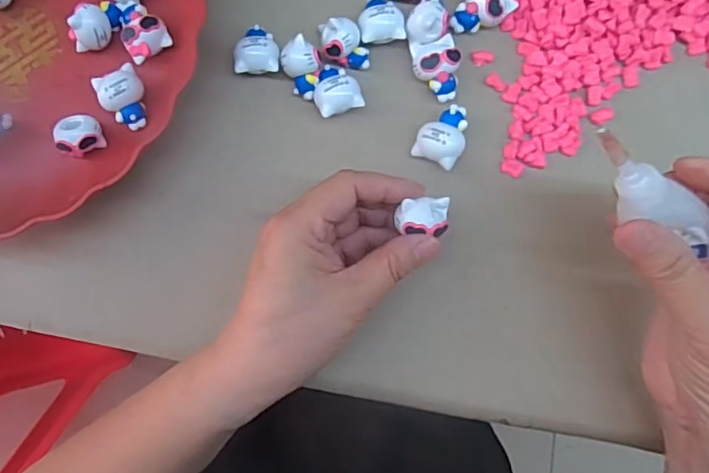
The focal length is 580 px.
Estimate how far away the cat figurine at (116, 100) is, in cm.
33.1
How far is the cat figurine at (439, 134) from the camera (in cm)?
32.0
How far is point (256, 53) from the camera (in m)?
0.33
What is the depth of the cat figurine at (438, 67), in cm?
32.6
